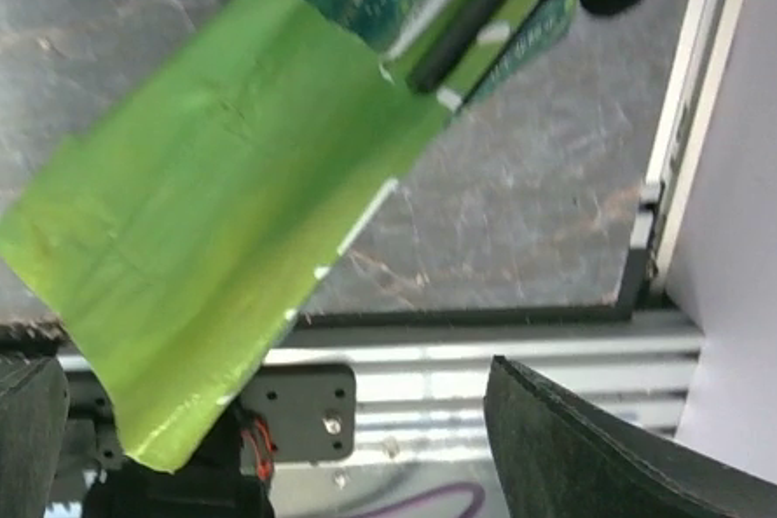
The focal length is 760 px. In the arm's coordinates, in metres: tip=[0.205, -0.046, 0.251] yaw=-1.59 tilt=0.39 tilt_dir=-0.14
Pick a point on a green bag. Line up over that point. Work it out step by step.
Green bag: pixel (227, 232)
Where the gripper would land: (265, 278)
Offset right in the image ≈ -0.009 m
Offset up in the image ≈ -0.001 m
Image right, in the arm's axes = (cos(yaw), sin(yaw)) = (cos(-1.59), sin(-1.59)) = (-0.019, -1.000)
Image up, in the arm's axes = (-sin(yaw), cos(yaw)) = (1.000, -0.019)
Move = offset right × image right + offset up × image up = -0.009 × (-0.019, -1.000) + (-0.001) × (1.000, -0.019) = (-0.001, 0.009) m
New position = tip + move = (0.205, -0.046) + (-0.001, 0.009) = (0.204, -0.037) m
Distance to move = √((-0.001)² + 0.009²) = 0.009 m
Lined up before moving (within 0.02 m)? 0.009 < 0.02, so yes
